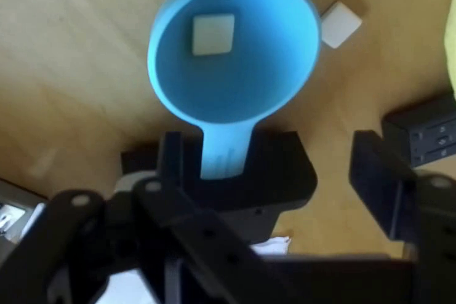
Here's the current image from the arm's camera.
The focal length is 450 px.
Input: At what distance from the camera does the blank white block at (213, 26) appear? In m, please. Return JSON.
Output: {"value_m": 0.197}
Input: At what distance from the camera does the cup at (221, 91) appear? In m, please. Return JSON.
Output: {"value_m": 0.204}
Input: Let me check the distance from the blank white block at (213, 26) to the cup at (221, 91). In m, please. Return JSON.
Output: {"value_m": 0.029}
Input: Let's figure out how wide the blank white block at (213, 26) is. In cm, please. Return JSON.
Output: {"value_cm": 1.8}
